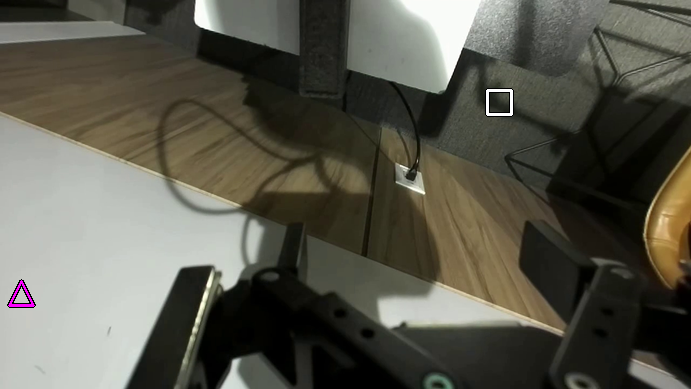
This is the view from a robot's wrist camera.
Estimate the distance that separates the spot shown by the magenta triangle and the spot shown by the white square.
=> The segment joining the spot shown by the magenta triangle and the spot shown by the white square has a length of 141.1cm.
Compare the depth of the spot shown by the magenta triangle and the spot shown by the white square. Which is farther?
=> Checking the spot shown by the magenta triangle against the spot shown by the white square, the farther from the camera turns out to be the spot shown by the white square.
